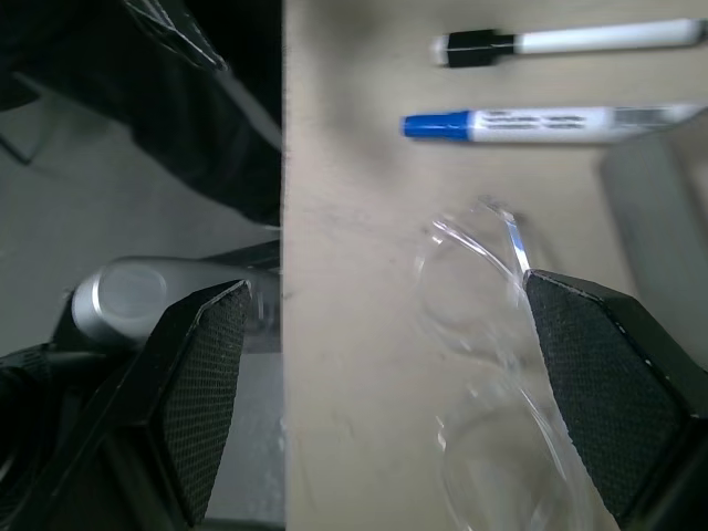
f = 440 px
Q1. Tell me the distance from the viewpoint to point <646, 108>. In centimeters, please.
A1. 16 centimeters

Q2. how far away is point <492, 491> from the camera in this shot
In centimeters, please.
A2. 14 centimeters

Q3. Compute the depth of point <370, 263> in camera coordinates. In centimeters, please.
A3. 19 centimeters

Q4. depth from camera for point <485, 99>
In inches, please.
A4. 8 inches

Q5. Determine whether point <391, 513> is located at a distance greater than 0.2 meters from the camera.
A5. No

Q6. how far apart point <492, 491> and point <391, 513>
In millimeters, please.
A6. 35 millimeters

